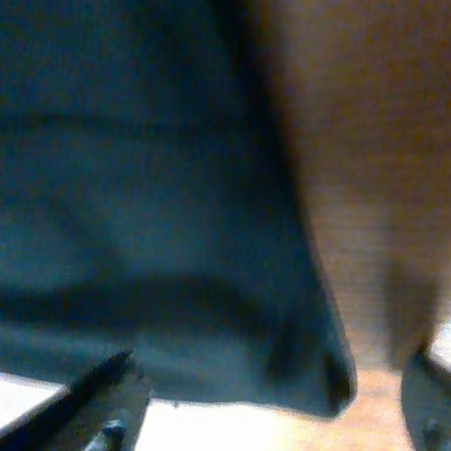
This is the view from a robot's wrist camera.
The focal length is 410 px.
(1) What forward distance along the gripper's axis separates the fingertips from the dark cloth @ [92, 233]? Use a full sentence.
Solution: Moving straight along its axis, the tool tip reaches the level of the dark cloth @ [92, 233] after 15mm.
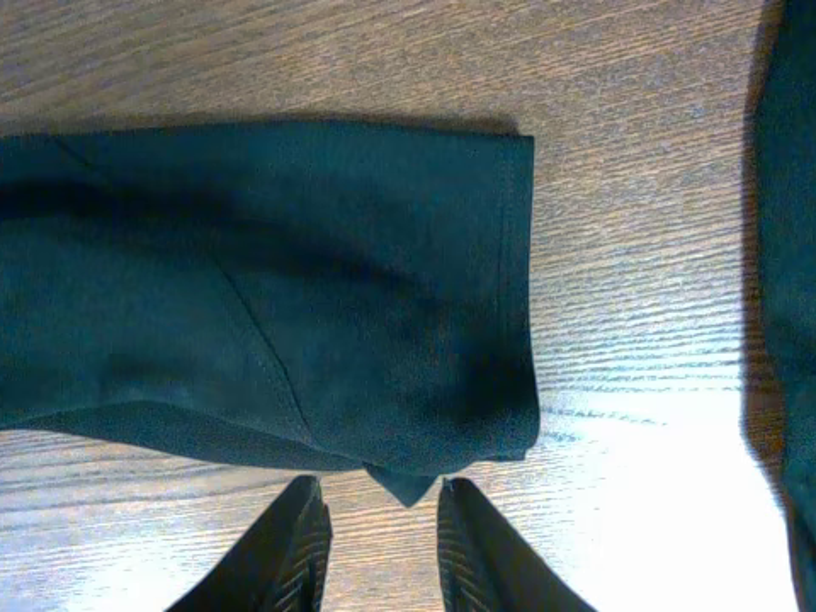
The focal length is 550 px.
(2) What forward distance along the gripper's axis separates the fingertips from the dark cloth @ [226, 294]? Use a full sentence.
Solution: Moving straight along its axis, the tool tip reaches the level of the dark cloth @ [226, 294] after 121mm.
